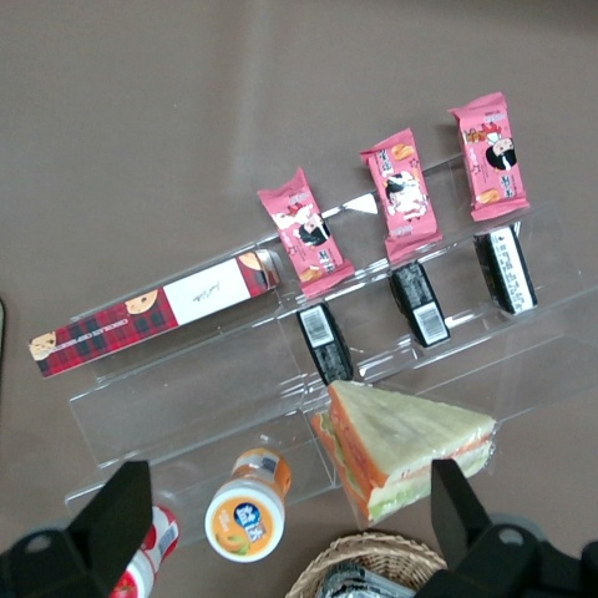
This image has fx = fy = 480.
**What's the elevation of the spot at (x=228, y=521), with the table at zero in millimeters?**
About 233 millimeters.

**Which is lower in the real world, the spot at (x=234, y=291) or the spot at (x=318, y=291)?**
The spot at (x=318, y=291).

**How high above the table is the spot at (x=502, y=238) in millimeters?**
About 147 millimeters.

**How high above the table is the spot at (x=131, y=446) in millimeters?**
About 0 millimeters.

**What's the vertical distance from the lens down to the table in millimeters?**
About 558 millimeters.

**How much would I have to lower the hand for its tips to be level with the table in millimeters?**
About 406 millimeters.

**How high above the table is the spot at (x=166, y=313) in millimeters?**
About 110 millimeters.

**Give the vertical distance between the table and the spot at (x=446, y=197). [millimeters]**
About 0 millimeters.

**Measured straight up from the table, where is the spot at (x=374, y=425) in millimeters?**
About 216 millimeters.

